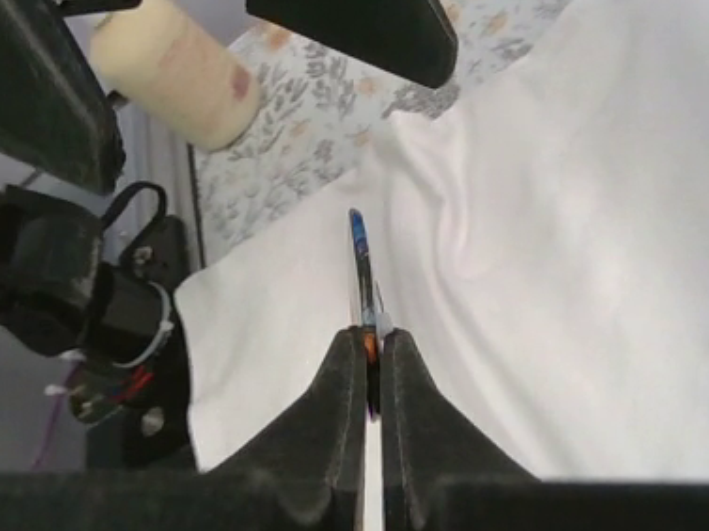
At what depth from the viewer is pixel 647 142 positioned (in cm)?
37.3

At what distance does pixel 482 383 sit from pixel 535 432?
38 millimetres

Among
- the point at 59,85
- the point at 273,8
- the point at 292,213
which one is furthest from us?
the point at 292,213

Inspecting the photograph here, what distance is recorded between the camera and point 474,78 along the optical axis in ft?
1.546

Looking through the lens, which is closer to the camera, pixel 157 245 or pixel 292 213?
pixel 292 213

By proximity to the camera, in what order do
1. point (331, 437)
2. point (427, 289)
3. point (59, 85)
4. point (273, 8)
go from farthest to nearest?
point (427, 289) > point (273, 8) > point (59, 85) > point (331, 437)

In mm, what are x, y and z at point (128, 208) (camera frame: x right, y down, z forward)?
(-195, -50, 646)

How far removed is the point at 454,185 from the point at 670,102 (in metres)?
0.127

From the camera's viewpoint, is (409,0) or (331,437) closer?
(331,437)

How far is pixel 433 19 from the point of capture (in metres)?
0.177

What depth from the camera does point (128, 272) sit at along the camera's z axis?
1.760ft

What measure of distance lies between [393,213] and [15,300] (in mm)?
231

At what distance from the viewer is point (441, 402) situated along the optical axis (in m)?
0.103

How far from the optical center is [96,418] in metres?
0.552

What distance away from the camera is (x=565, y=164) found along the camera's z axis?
1.302 feet

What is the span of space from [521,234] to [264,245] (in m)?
0.196

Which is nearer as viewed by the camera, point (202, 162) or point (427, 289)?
point (427, 289)

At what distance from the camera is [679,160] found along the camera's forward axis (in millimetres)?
358

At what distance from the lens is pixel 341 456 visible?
8.4 centimetres

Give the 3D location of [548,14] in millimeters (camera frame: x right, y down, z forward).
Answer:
(122, -158, 456)

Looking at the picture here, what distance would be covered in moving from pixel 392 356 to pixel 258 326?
371 millimetres

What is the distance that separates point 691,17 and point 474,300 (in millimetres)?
192

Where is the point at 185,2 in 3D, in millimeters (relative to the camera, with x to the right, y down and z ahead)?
(-161, -250, 703)
